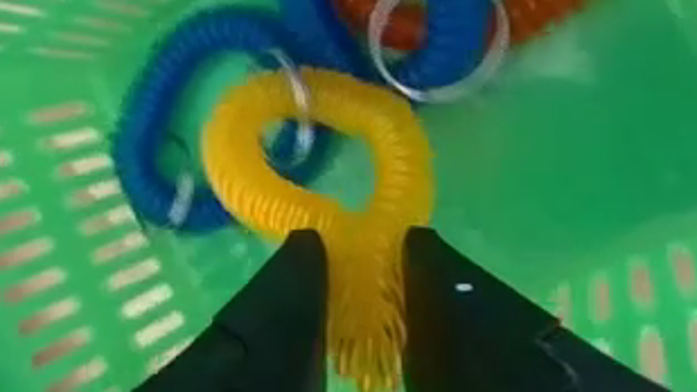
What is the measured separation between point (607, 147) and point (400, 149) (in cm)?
4.3

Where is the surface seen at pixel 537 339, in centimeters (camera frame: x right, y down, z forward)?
(1.8, 1.4, 7.4)

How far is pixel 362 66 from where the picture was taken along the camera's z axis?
0.455 feet

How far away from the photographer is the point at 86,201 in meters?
0.167

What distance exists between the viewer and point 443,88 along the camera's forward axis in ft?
0.451

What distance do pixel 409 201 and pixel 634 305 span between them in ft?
0.182

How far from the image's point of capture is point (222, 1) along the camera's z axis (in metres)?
0.160

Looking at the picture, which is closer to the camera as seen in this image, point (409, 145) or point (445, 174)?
point (409, 145)

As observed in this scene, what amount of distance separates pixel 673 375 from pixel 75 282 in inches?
4.78

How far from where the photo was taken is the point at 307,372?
0.224 ft

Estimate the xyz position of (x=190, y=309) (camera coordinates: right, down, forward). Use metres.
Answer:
(-0.038, 0.027, 0.176)

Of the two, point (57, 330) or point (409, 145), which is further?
point (57, 330)

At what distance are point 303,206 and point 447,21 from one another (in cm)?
4.2

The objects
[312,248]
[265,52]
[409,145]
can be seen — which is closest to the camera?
[312,248]

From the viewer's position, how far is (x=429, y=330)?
0.290ft

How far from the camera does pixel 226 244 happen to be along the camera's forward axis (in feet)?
0.560

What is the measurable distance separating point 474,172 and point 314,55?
0.040m

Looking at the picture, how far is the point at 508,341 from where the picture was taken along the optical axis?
74 mm

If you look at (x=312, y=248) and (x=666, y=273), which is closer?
(x=312, y=248)

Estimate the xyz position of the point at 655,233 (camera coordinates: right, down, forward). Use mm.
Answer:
(56, 7, 140)

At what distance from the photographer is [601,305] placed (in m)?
0.146

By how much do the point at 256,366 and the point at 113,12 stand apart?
0.111 m

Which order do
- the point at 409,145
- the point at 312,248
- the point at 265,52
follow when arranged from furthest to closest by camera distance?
the point at 265,52, the point at 409,145, the point at 312,248
